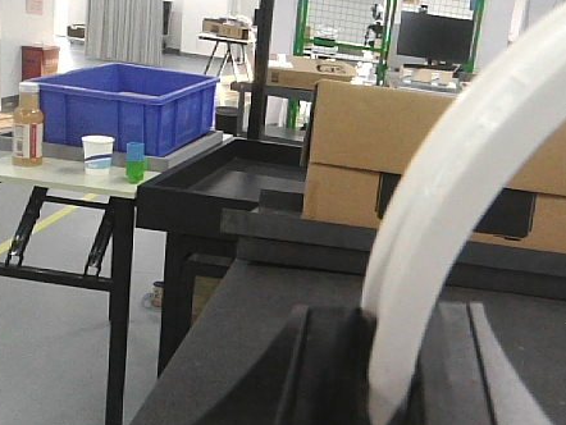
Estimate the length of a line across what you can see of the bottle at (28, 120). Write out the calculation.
Actual size ≈ 19.5 cm
Edges: (27, 166), (29, 82)
Size in the image = √((29 - 27)² + (166 - 82)²) = 84 px
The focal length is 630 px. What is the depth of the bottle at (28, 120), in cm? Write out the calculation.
Depth = focal length · actual size / size in the image = 630 · 19.5 / 84 = 146.2 cm
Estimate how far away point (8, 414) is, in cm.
169.6
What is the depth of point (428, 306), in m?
0.087
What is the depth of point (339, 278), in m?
1.007
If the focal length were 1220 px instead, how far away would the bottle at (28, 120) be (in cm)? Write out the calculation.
Depth = focal length · actual size / size in the image = 1220 · 19.5 / 84 = 283.2 cm
